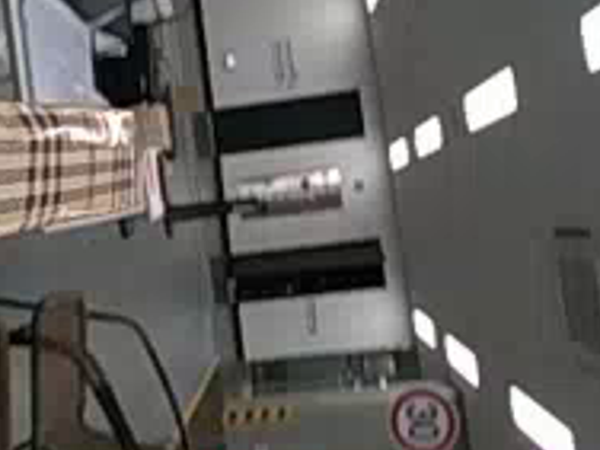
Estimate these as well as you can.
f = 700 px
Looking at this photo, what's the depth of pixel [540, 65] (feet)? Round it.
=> 14 ft.
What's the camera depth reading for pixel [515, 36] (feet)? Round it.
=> 15 ft.
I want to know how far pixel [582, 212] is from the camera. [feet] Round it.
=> 14 ft.
